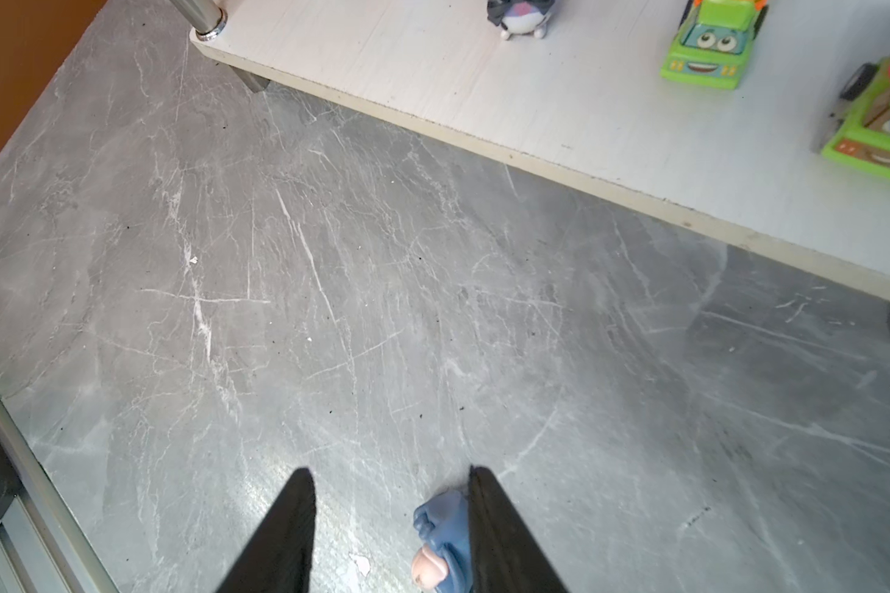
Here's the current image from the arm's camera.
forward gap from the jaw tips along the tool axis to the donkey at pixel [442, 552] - 2 inches.
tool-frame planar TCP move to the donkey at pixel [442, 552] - Right by 1 inch, down by 5 inches.
